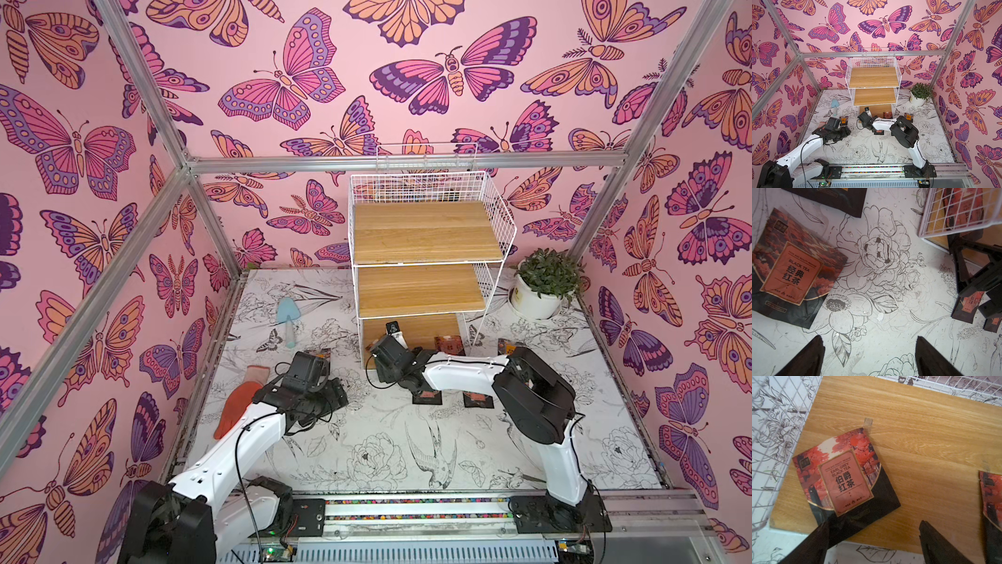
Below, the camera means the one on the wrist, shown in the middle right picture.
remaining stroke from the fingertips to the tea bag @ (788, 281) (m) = 0.04
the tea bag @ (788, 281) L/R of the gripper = left
